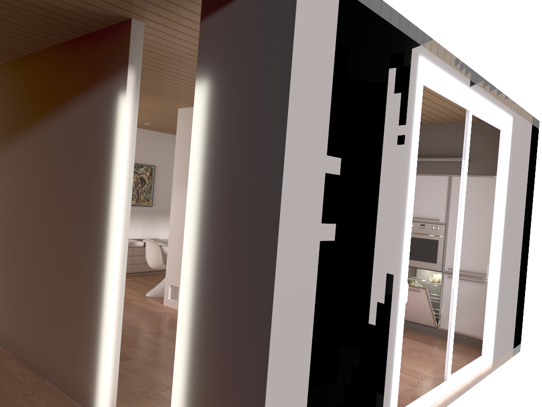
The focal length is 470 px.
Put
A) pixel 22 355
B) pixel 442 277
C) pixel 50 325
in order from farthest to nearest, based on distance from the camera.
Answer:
1. pixel 442 277
2. pixel 22 355
3. pixel 50 325

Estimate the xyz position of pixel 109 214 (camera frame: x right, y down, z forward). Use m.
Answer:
(-1.11, 0.08, 3.21)

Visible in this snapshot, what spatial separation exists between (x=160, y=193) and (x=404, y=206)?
22.6ft

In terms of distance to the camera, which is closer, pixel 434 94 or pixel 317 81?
pixel 317 81

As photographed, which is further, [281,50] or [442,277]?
[442,277]

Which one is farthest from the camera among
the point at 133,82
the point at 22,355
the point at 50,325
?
the point at 22,355

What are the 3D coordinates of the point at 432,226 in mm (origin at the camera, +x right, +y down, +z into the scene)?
(2063, 288, 6008)

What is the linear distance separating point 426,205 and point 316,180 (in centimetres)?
408

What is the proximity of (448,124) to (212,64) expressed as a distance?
4230 mm

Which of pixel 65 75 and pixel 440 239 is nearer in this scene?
pixel 65 75

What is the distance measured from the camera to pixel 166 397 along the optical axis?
11.7 ft

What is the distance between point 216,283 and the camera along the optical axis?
8.11ft

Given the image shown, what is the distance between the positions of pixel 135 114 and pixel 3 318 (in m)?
2.57

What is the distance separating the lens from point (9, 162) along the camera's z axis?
442cm

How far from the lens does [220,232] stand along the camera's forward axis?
247cm

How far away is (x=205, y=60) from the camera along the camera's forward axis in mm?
2612

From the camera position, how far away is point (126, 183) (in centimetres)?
318

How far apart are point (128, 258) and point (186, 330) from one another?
6015mm

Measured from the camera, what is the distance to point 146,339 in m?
4.91

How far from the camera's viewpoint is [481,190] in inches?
222

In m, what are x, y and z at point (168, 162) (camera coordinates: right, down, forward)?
(-2.06, -0.81, 9.43)

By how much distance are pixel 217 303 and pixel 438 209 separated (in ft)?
14.1

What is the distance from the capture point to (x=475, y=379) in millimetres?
4599
